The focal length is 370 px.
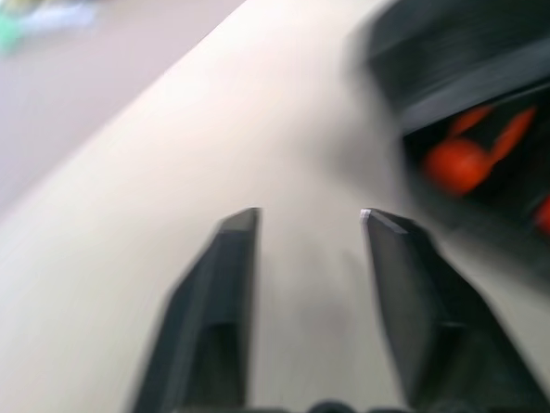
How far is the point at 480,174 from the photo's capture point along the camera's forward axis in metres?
0.117

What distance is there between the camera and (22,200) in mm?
172

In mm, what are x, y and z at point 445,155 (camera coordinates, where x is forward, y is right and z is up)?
(119, 57, 17)

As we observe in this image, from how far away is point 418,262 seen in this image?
0.072 metres

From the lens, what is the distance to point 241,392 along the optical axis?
0.072m

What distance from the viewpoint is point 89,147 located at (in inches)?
7.43

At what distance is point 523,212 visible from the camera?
11.6 cm

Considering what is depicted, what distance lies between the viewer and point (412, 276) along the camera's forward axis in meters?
0.070

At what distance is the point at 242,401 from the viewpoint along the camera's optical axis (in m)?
0.072

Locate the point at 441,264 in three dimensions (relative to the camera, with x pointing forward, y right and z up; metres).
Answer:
(0.074, 0.034, -0.012)

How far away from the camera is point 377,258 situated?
0.095m

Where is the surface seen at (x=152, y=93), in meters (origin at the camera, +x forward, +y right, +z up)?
(0.215, -0.072, 0.067)
